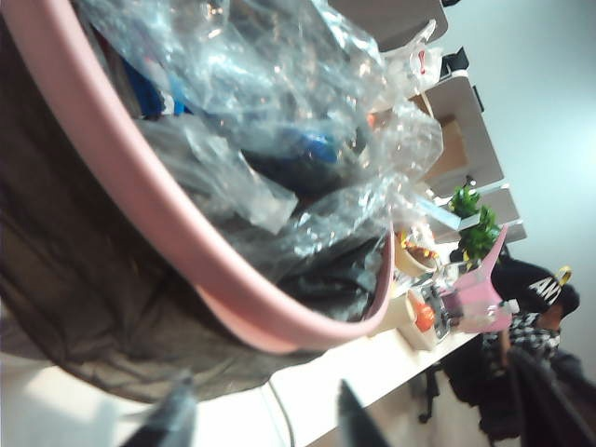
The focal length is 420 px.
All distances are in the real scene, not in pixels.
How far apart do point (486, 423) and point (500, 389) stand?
0.856ft

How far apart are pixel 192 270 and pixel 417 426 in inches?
131.23

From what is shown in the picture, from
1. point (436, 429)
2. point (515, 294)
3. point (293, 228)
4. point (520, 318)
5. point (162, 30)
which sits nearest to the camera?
point (162, 30)

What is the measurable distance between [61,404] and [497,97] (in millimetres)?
5018

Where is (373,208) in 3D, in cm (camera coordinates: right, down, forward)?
(3.1, -0.8, 19.1)

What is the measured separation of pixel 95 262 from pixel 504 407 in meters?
3.31

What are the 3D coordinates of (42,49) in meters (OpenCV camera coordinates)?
(-0.057, -0.038, 0.091)

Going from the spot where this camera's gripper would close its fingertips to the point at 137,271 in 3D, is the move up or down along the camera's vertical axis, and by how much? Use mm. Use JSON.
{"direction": "up", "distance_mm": 25}

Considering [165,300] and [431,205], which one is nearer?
[165,300]

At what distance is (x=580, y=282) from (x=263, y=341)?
489.6 centimetres

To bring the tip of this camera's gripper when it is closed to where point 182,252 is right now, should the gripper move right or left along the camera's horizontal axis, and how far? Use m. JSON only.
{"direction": "left", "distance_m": 0.022}

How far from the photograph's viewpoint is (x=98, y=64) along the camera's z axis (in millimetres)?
99

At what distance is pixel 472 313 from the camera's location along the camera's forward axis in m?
1.35

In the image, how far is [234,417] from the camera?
46.3 cm

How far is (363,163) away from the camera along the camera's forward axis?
22.3 centimetres

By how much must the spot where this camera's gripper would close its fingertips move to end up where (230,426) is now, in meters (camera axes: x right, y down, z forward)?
(-0.071, 0.178, 0.358)

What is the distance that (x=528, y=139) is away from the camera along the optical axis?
4420 mm

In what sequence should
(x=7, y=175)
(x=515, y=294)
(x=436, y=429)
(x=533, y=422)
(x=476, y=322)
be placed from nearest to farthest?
(x=7, y=175) → (x=533, y=422) → (x=476, y=322) → (x=515, y=294) → (x=436, y=429)

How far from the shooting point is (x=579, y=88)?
4.28 m

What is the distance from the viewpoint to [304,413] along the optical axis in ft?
1.91

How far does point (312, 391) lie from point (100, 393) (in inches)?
13.28

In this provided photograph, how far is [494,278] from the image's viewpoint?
184.3 centimetres

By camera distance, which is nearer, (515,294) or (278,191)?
(278,191)

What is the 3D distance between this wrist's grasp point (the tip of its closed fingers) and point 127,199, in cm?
5.4

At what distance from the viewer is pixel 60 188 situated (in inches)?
4.13

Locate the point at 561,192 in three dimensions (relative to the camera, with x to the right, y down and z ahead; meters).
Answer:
(2.567, -0.327, 4.280)

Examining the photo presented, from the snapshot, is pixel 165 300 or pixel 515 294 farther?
pixel 515 294
